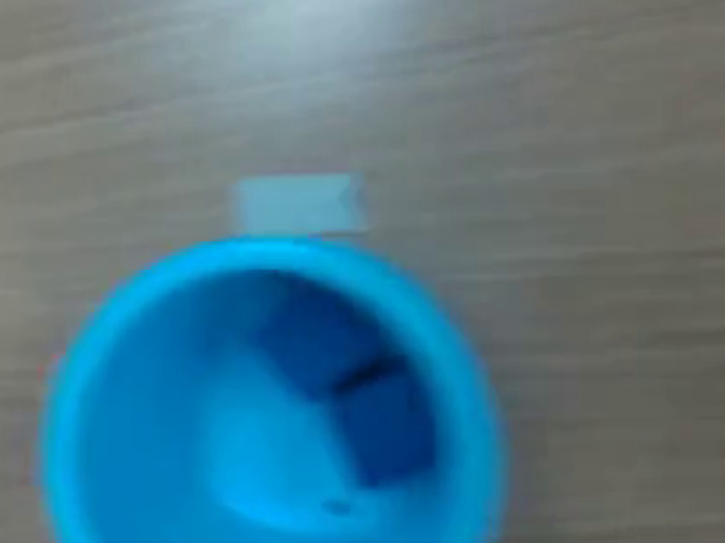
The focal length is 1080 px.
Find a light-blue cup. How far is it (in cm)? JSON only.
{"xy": [187, 469], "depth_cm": 29.8}
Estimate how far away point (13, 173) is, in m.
0.323
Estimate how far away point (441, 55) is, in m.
0.289
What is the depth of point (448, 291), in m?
0.296
